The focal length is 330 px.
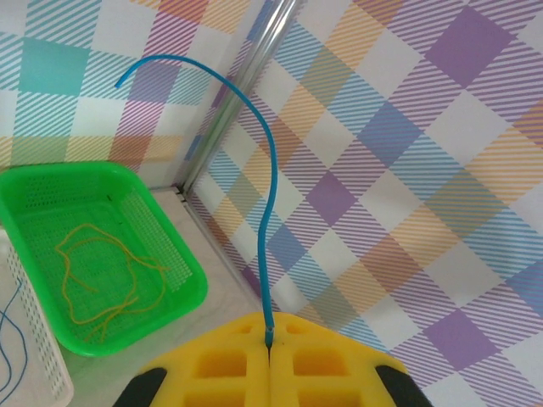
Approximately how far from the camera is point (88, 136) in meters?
0.639

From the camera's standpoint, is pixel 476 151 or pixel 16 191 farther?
pixel 16 191

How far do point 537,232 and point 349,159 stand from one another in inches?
12.81

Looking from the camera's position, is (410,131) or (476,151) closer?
(476,151)

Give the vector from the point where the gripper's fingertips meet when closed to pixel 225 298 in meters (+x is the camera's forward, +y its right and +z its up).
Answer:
(0.667, -0.095, -0.178)

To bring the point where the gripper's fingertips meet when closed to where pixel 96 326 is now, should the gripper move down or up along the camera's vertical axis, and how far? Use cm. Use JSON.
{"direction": "down", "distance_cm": 17.4}

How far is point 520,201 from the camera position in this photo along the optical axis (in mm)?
503

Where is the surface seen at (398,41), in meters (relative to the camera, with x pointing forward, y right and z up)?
(0.574, 0.229, 0.283)

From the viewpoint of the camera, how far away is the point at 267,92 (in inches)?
30.04

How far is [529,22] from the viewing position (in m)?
0.466

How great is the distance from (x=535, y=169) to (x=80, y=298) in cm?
76.4

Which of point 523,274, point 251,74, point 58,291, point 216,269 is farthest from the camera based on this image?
point 216,269

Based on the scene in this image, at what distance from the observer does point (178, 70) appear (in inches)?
25.87

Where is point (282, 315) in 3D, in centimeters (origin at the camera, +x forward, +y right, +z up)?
(8.7, 0.4, -2.9)

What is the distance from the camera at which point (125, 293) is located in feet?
2.080

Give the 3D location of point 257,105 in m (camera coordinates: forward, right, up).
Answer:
(0.786, -0.022, 0.234)

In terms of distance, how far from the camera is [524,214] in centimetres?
50.3

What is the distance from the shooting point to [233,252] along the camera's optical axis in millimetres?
912

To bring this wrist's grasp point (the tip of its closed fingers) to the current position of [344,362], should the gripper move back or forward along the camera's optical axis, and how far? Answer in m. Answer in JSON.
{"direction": "back", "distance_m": 0.026}

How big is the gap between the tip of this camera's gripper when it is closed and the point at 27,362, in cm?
56.2

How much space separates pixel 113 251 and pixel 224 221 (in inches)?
12.37

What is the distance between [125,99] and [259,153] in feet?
1.037

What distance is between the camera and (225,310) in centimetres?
73.5

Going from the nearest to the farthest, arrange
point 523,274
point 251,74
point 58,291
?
point 523,274 < point 58,291 < point 251,74

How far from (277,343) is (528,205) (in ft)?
1.905

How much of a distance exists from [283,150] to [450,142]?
34.1 cm

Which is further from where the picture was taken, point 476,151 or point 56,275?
point 56,275
